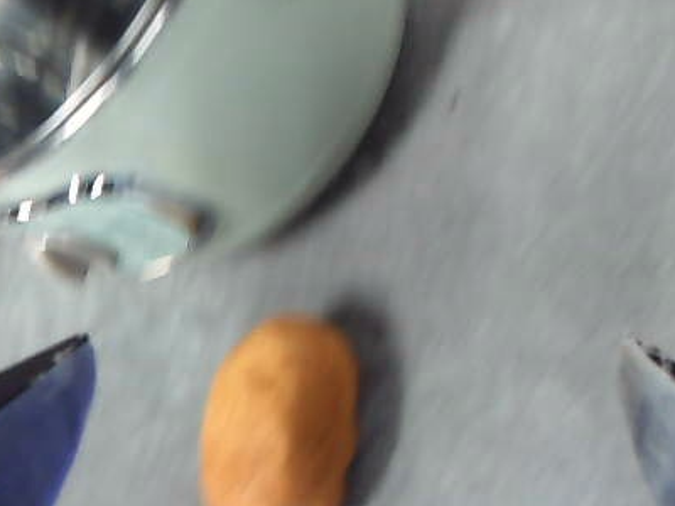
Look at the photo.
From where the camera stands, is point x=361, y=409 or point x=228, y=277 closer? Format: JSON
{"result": "point x=361, y=409"}
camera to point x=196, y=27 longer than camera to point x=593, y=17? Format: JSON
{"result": false}
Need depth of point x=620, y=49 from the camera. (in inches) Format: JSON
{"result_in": 12.1}
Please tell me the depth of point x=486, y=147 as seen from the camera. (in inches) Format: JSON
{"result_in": 13.2}
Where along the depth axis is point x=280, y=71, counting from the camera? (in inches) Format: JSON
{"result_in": 12.0}
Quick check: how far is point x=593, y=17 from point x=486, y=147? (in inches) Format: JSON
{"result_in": 2.8}
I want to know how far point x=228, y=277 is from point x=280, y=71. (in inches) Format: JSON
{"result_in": 5.6}
